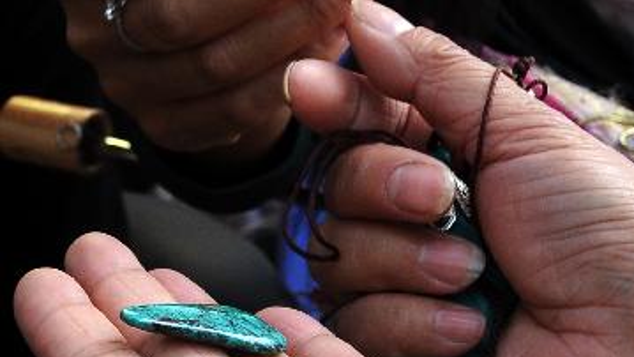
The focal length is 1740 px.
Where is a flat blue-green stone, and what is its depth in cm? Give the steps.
Location: (207, 326)
Endpoints: (120, 310), (285, 340)
Span in pixels = √((285 - 120)² + (340 - 310)²) = 168 px
Physical span ≈ 3.7 cm
Distance from the camera = focal length × physical span / span in pixels = 1740 × 3.7 / 168 = 38.3 cm
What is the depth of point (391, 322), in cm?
42.0
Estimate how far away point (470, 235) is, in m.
0.42
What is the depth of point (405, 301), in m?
0.42
